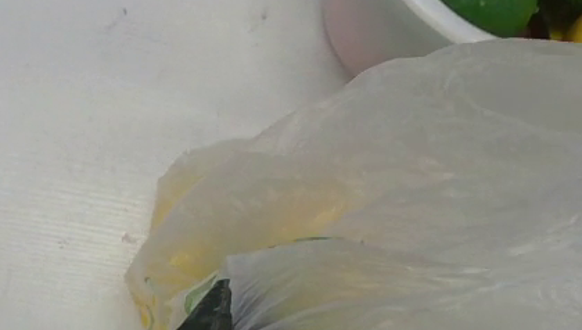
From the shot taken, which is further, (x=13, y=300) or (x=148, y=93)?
(x=148, y=93)

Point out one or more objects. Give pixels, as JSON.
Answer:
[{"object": "film", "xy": [230, 305]}]

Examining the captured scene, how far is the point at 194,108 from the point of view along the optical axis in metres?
0.410

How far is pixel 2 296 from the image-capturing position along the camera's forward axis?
35.3 cm

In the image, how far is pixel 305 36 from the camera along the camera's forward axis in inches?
17.38

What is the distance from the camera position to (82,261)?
0.369 metres

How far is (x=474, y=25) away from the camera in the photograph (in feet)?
1.084

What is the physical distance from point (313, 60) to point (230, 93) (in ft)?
0.217

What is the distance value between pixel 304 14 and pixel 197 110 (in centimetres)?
10.7

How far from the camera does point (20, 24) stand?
0.393 m

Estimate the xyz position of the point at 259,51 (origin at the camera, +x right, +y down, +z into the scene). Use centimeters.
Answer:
(-2.2, -7.8, 43.0)

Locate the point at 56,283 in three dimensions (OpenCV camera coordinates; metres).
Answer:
(-0.147, 0.074, 0.362)

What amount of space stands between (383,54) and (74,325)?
25.5cm

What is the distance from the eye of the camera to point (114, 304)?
368mm

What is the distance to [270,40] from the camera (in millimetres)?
434

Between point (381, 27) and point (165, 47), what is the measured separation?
0.493ft

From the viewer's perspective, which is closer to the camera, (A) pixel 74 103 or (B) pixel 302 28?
(A) pixel 74 103

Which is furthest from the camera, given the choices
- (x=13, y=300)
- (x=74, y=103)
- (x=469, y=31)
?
(x=74, y=103)
